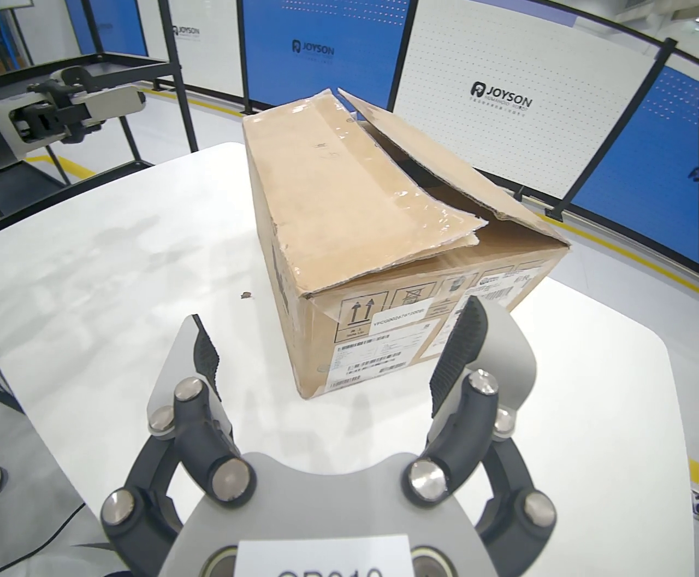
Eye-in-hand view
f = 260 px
| the spot at (624, 229) depth | 1.73 m |
| the spot at (306, 43) camera range | 1.94 m |
| the spot at (601, 152) z distance from camera | 1.55 m |
| the spot at (86, 189) camera depth | 0.83 m |
| d(the spot at (140, 22), the spot at (86, 189)) | 2.82 m |
| the spot at (112, 99) z-depth | 0.21 m |
| viewer distance to the spot at (140, 22) | 2.18 m |
